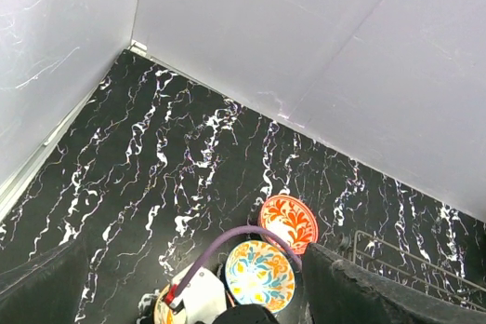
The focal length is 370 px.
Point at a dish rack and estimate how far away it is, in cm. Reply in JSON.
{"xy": [373, 253], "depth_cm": 74.6}
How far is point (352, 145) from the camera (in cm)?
85.1
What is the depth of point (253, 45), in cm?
74.3
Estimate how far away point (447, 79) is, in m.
0.675
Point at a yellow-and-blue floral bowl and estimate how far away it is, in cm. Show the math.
Location: (258, 273)
Opposite edges: (225, 265), (295, 284)
Span in the image = √((295 - 225)² + (284 - 265)²) = 73 px
Physical span ≈ 11.9 cm
Distance from the camera = focal length × physical span / span in the image = 370 × 11.9 / 73 = 60.3 cm
